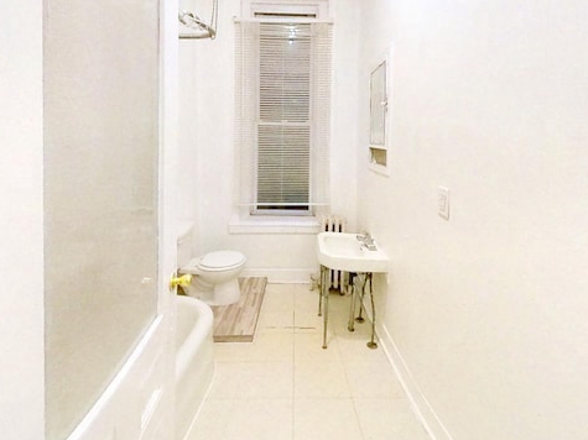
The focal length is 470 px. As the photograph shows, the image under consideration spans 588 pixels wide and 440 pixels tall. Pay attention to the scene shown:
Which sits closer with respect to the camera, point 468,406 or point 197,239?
point 468,406

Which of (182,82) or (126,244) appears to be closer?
(126,244)

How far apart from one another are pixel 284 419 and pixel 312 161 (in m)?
2.86

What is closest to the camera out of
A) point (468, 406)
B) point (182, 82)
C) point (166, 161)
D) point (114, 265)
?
point (114, 265)

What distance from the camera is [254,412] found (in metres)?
2.35

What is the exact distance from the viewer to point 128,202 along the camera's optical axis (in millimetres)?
1068

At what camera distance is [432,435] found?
211 cm

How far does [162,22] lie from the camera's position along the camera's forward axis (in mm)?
1237

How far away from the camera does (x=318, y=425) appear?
2239 mm

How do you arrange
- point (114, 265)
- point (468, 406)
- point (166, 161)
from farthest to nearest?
point (468, 406), point (166, 161), point (114, 265)

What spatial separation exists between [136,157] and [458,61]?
1.34 m

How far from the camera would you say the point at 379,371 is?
2.79 m

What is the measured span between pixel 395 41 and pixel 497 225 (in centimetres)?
179

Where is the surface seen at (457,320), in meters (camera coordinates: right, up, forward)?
(0.64, -0.40, 1.83)

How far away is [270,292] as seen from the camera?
4.33 m

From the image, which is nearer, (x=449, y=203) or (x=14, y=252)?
(x=14, y=252)

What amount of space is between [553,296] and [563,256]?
11 cm

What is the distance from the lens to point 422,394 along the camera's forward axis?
227 cm

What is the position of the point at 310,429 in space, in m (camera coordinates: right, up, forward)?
(0.08, -0.99, 2.21)

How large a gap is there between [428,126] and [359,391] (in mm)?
1459

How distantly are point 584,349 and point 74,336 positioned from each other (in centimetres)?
109

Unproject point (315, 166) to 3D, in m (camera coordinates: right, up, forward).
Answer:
(0.21, 0.54, 4.64)

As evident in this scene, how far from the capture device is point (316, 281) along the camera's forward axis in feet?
14.8
